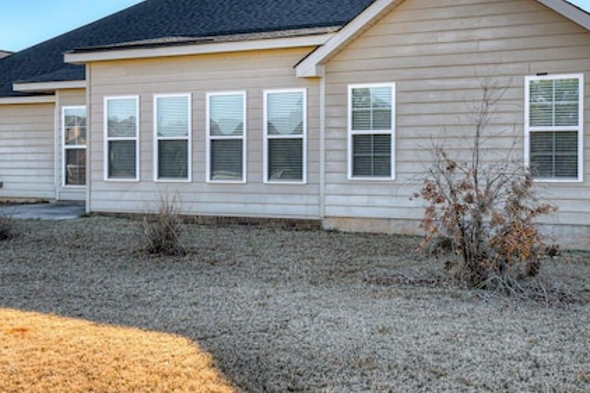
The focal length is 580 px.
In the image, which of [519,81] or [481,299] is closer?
[481,299]

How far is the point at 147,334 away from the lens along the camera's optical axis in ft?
15.1

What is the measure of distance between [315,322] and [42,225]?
7.87 meters

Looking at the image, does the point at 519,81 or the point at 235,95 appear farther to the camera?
the point at 235,95

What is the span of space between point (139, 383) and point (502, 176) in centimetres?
515

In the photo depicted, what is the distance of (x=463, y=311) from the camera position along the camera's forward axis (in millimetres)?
5356

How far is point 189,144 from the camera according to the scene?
37.6ft

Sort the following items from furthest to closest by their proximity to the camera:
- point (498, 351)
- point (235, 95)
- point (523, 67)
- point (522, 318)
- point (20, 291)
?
point (235, 95)
point (523, 67)
point (20, 291)
point (522, 318)
point (498, 351)

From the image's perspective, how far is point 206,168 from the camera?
11.4 metres

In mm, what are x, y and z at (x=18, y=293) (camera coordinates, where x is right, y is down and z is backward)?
(-2804, 973, -6094)

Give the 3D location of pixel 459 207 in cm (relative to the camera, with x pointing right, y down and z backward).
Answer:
(178, 12, -625)

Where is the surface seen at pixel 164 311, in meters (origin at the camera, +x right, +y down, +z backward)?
(-1.17, 1.03, -5.35)

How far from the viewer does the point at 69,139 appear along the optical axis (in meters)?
15.0

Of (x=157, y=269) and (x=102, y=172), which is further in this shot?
(x=102, y=172)

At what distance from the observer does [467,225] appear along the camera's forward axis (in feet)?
20.6

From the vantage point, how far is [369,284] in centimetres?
652

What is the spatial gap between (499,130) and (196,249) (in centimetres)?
498

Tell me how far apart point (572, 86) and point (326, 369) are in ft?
21.7

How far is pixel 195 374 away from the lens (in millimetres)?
3772

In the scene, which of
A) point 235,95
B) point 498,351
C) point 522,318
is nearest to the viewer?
point 498,351

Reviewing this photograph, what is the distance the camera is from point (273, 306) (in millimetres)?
5505

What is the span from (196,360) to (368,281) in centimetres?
303

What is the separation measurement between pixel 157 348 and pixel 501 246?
11.9ft
